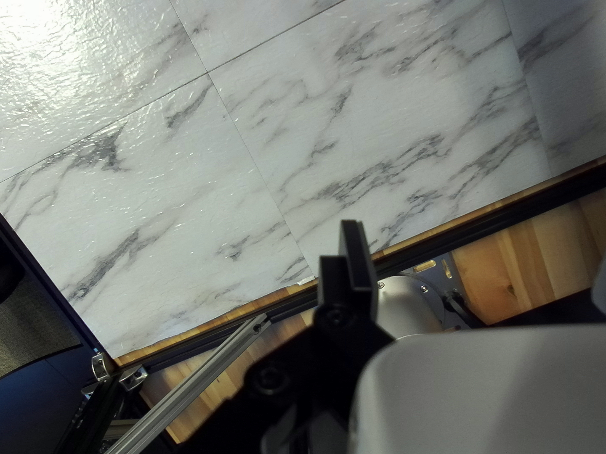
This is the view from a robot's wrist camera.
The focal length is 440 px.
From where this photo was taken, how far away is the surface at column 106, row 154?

Close to 509 millimeters.

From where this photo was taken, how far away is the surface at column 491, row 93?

Close to 488 millimeters.

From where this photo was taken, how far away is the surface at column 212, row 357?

Close to 529 millimeters.

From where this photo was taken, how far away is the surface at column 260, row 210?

Close to 535 millimeters.

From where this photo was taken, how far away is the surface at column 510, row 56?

Close to 475 millimeters.

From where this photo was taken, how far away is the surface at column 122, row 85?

Close to 483 millimeters.

